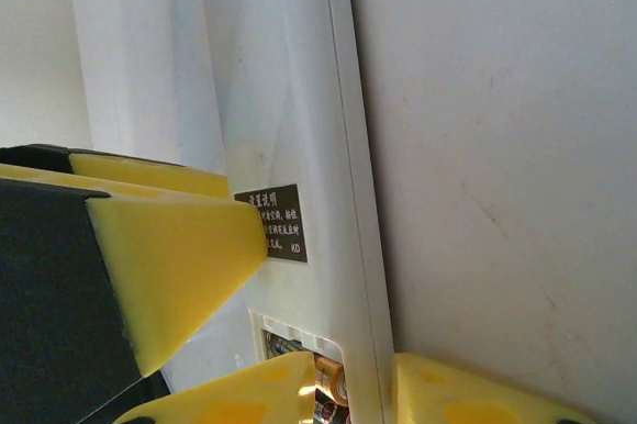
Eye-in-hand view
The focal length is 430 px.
Query: On the screen, which way vertically is the white remote control at (317,154) from the batteries at (333,378)? Up or down?
Result: up
Query: After the gripper moves 3 cm in its pointing direction, are the fingertips short of the point level with the white remote control at (317,154)? (yes/no)
Result: no
